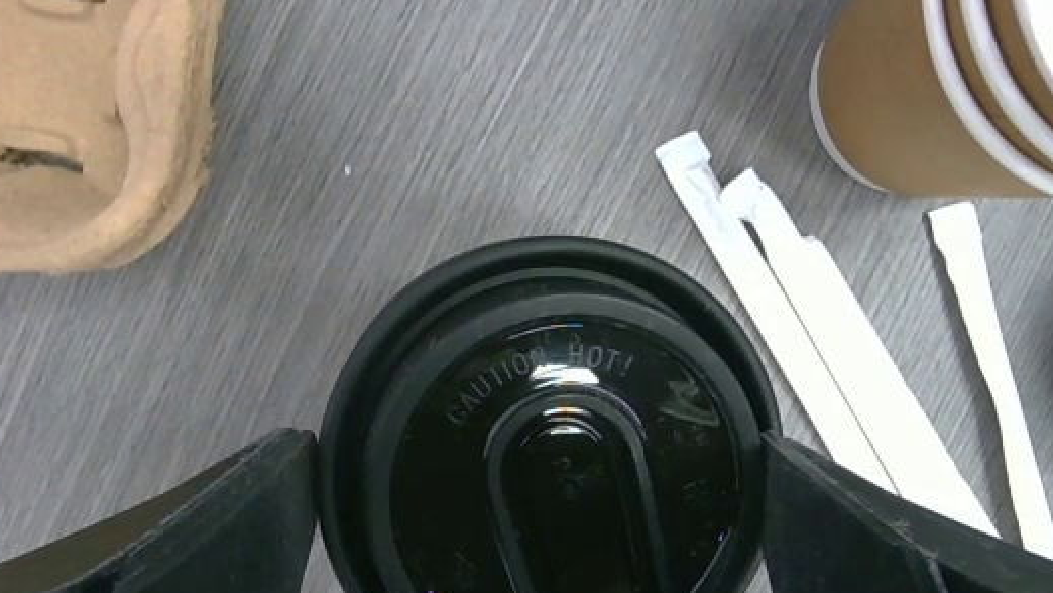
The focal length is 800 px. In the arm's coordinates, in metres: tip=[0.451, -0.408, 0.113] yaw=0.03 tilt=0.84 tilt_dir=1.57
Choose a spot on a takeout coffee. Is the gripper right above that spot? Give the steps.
Takeout coffee: pixel (551, 501)
Spot straight below the gripper: (535, 450)
Offset right in the picture ≈ 0.003 m
Offset up in the picture ≈ -0.006 m
Picture right, in the arm's axes = (cos(yaw), sin(yaw)) = (cos(0.03), sin(0.03)) = (1.000, 0.030)
Picture up, in the arm's axes = (-sin(yaw), cos(yaw)) = (-0.030, 1.000)
Move = offset right · picture right + offset up · picture up = 0.003 · (1.000, 0.030) + (-0.006) · (-0.030, 1.000) = (0.003, -0.006) m
Goal = tip + move = (0.451, -0.408) + (0.003, -0.006) = (0.454, -0.414) m
Distance to move = √(0.003² + (-0.006)²) = 0.007 m
Lined up (within 0.02 m)? 0.007 < 0.02, so yes
